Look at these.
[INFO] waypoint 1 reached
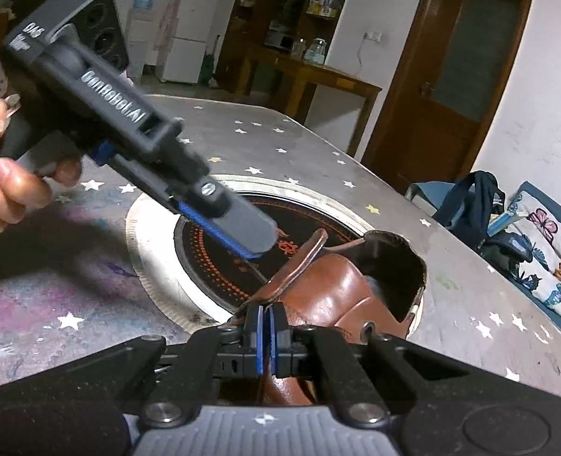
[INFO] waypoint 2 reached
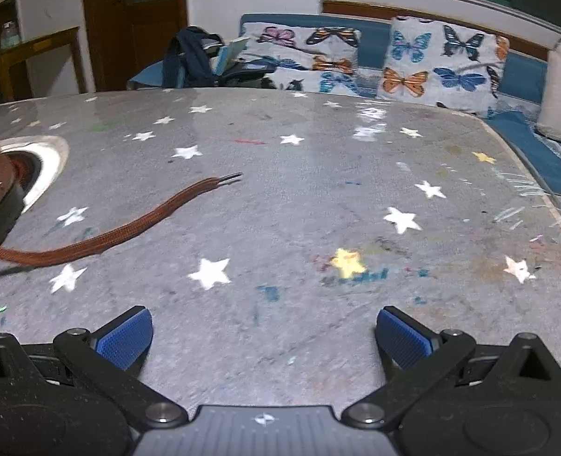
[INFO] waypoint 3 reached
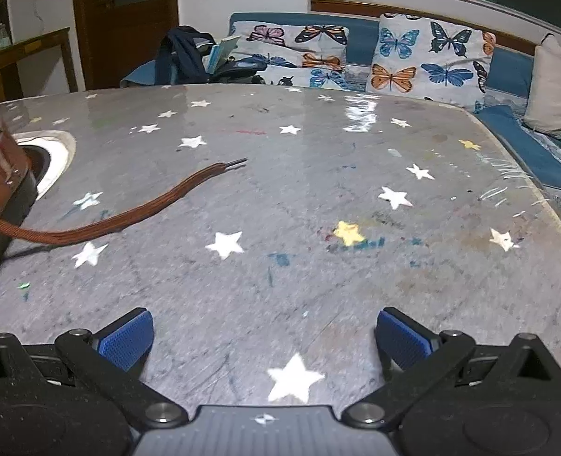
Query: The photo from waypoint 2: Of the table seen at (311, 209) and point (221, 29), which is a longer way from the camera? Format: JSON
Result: {"value": "point (221, 29)"}
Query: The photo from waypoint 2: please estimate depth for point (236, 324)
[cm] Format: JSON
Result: {"value_cm": 16}
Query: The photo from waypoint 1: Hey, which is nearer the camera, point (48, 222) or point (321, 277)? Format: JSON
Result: {"value": "point (321, 277)"}
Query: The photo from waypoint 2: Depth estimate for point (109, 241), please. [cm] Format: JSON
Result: {"value_cm": 19}
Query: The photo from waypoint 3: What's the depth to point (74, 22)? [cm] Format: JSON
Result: {"value_cm": 183}
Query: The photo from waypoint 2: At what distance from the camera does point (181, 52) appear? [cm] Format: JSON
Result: {"value_cm": 114}
